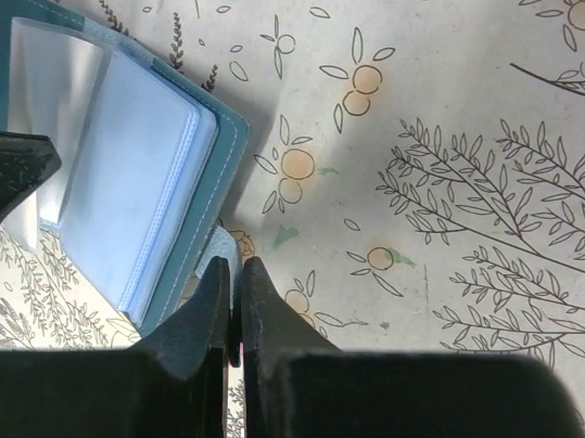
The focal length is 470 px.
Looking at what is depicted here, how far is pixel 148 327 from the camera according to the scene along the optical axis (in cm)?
18.5

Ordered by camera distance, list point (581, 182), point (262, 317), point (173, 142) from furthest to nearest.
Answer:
point (173, 142)
point (581, 182)
point (262, 317)

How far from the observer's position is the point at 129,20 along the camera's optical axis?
0.188m

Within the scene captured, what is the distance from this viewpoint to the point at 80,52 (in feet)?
0.568

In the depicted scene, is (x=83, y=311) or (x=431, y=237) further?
(x=83, y=311)

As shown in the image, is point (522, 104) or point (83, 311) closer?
point (522, 104)

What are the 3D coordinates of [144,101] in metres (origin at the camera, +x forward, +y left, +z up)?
(0.167, 0.054, 0.043)

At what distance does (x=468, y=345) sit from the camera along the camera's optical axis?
0.505 ft

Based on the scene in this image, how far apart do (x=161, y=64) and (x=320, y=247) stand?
0.299ft

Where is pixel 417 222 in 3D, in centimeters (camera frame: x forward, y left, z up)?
(15.4, -3.9, -0.1)

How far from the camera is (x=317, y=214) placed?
16.8cm

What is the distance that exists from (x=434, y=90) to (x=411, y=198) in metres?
0.034

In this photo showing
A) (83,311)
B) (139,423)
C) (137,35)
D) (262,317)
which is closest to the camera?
(139,423)

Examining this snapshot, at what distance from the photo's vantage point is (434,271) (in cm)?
15.4

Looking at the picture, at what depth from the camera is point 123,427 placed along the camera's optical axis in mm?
30

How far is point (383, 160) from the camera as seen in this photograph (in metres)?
0.155

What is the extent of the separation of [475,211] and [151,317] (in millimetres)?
124

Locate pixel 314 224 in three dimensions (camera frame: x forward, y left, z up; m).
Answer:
(0.169, -0.007, -0.002)

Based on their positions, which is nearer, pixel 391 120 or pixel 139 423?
pixel 139 423

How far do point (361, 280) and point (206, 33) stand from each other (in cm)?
10.7

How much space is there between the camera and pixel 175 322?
0.090 metres

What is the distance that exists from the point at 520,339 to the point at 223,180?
0.346 feet

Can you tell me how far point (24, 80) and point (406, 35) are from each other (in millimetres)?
150
